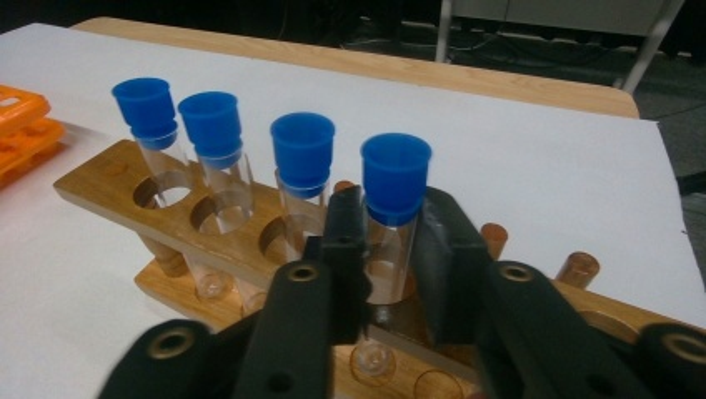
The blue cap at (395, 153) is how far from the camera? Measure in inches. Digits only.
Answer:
3.2
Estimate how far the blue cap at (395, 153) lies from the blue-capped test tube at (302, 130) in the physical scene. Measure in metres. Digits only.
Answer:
0.027
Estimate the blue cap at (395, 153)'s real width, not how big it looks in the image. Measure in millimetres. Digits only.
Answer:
13
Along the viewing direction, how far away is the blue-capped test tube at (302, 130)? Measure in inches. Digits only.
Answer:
3.7
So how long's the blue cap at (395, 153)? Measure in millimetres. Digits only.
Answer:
21
